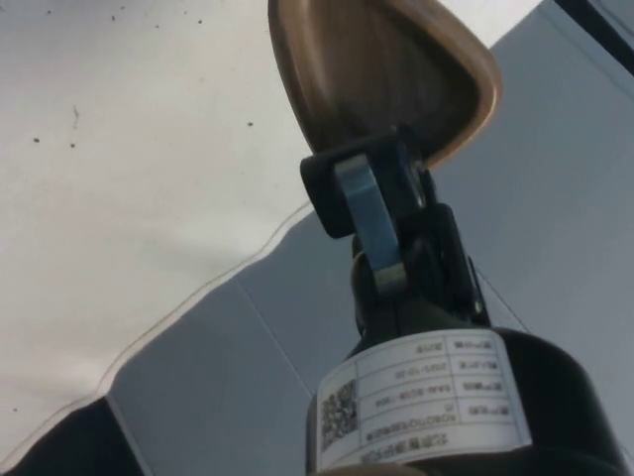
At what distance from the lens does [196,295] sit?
1.921 ft

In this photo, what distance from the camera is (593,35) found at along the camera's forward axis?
39.07 inches

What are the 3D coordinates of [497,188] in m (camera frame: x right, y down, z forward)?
(0.302, -0.101, 1.020)

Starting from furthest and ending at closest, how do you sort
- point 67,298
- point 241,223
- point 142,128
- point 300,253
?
point 300,253, point 241,223, point 67,298, point 142,128

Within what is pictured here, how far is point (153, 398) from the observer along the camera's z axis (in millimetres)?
1271

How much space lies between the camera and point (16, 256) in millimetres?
377

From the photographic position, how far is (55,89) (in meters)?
0.291

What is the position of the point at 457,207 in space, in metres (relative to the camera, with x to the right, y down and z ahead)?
(0.240, -0.071, 1.045)

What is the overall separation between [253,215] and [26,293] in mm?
185

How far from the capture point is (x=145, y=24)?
29.1 cm

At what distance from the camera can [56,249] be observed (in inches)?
15.56

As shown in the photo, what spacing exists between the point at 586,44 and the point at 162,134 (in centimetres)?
88.1

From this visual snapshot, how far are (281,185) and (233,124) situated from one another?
116 millimetres

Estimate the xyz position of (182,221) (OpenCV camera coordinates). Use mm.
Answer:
(-103, -21, 457)

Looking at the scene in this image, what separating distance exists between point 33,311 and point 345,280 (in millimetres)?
719

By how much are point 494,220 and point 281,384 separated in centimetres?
49.1

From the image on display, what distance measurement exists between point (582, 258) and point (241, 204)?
0.669 metres

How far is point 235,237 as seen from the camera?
0.532m

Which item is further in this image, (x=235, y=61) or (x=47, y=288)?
(x=47, y=288)

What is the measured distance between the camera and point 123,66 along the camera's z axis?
30.4cm

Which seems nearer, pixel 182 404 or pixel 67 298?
pixel 67 298

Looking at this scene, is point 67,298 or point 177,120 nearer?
point 177,120

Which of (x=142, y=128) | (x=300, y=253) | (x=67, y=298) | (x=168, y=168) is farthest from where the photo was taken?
(x=300, y=253)
